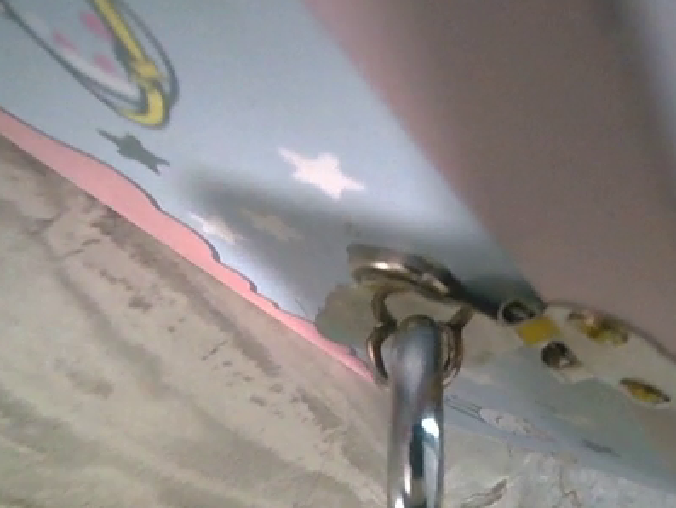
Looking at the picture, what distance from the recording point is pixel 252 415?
4.43 inches

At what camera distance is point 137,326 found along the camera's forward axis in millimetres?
95

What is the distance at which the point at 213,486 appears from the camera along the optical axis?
108mm

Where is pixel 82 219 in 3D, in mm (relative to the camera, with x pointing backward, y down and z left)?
(-88, -4, 32)

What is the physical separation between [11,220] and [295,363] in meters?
0.05

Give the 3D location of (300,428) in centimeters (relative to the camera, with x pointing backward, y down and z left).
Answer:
(-12.2, 3.2, 0.7)

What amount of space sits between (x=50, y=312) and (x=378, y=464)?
0.08m

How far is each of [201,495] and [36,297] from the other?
42 millimetres

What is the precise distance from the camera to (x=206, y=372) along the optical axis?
105 mm

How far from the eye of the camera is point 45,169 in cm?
8.4

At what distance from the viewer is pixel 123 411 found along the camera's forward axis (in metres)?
0.09

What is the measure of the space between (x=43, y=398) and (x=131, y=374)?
0.041 feet

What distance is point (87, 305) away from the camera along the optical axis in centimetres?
8.9

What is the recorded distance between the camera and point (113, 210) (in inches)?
3.55

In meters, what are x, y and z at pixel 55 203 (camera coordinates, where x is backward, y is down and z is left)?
(-0.085, -0.006, 0.034)

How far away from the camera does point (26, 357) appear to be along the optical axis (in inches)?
3.31
